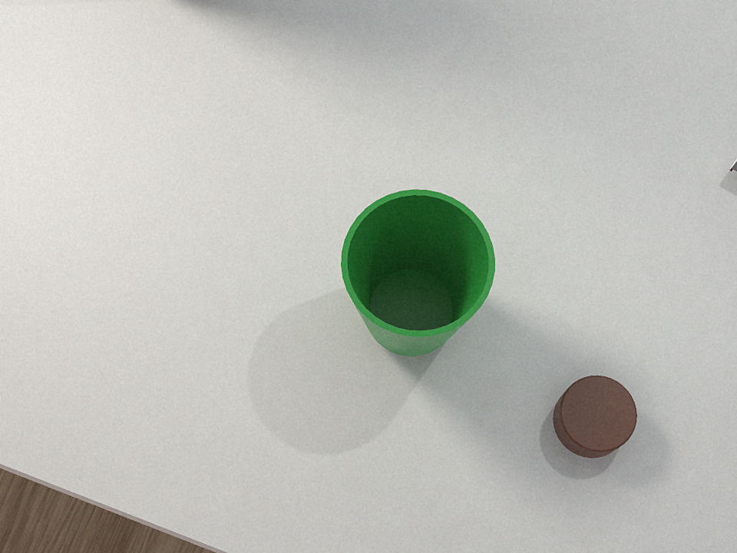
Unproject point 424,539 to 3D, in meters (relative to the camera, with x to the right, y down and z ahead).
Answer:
(0.029, 0.136, 0.607)

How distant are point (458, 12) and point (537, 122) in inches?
3.24

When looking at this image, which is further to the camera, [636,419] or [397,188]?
[397,188]

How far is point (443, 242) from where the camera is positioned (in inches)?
23.69

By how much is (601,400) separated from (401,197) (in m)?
0.151

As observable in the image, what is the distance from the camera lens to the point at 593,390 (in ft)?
1.985

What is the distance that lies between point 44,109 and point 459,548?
1.112 ft

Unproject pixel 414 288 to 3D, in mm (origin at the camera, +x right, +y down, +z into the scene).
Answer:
(25, 6, 641)

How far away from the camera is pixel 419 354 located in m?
0.628

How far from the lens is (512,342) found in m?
0.637

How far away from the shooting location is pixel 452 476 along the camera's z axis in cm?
61.6

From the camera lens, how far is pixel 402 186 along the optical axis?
26.05 inches

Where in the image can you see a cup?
[417, 269]

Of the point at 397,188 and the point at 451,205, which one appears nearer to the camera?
the point at 451,205

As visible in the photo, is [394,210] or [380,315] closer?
[394,210]

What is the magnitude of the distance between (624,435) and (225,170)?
26.2 cm

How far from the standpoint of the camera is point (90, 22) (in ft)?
2.264

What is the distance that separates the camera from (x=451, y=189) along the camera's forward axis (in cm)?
66.1
